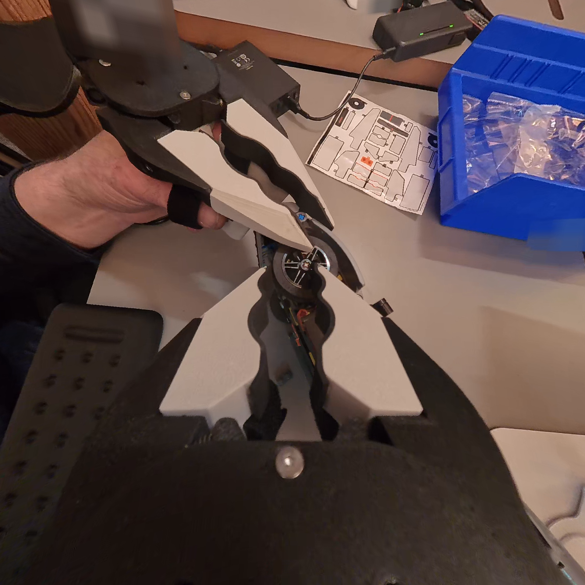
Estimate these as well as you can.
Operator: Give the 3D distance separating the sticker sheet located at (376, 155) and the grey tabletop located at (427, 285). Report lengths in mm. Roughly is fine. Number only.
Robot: 187
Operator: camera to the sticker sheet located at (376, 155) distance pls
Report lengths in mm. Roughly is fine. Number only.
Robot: 331
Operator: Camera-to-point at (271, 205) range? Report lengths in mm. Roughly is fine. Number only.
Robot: 139
